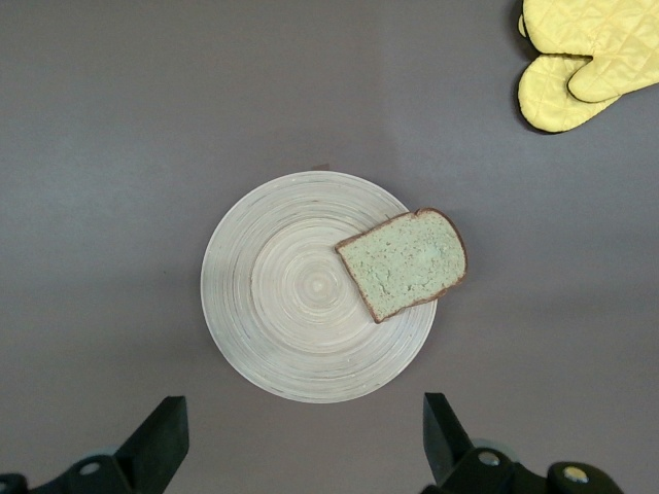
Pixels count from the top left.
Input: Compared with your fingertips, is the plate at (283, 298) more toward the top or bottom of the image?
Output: top
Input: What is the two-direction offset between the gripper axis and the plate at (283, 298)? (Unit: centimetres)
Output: 6 cm left, 3 cm down
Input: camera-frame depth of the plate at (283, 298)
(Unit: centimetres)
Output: about 53 cm
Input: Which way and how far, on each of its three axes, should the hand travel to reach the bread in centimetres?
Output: 10 cm right, 2 cm up, 33 cm forward
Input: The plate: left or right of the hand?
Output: left
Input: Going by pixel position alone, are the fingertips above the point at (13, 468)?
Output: yes
